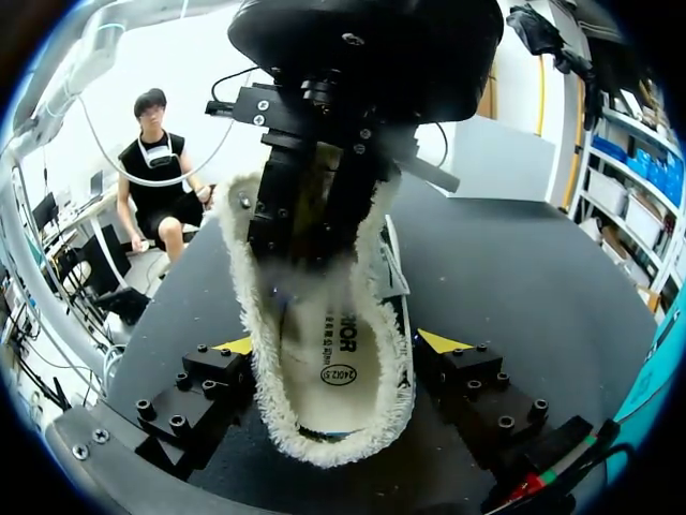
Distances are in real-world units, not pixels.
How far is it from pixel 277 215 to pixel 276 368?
0.227 ft

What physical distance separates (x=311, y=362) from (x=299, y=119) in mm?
107

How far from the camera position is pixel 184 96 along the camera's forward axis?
3.243 feet

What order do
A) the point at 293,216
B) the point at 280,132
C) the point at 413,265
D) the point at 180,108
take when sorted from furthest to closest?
the point at 180,108 > the point at 413,265 > the point at 293,216 > the point at 280,132

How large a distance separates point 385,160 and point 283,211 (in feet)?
0.174

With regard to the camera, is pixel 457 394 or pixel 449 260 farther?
pixel 449 260

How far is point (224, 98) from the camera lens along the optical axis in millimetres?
1082

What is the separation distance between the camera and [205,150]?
127.4cm

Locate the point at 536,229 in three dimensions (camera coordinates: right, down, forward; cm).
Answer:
(29.2, -4.0, 25.4)

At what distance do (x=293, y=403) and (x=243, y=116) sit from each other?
0.125m

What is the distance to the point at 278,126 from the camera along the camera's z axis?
0.082 m

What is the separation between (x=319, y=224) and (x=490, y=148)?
13.45 inches

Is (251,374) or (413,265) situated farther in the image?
(413,265)

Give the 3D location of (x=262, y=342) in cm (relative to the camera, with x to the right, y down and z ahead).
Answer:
(-3.4, 3.6, 8.4)

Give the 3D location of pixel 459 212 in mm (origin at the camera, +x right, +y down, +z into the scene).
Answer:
(161, -59, 288)

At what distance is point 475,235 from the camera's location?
0.239 m

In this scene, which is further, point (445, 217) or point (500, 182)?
point (500, 182)

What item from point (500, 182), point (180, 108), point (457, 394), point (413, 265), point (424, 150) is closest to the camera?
point (457, 394)

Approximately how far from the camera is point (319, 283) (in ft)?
0.410

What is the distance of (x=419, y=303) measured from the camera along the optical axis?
16.4 centimetres

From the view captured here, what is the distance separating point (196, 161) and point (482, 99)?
2.071 metres

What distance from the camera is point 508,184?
0.325m

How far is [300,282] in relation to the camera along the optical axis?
124 millimetres
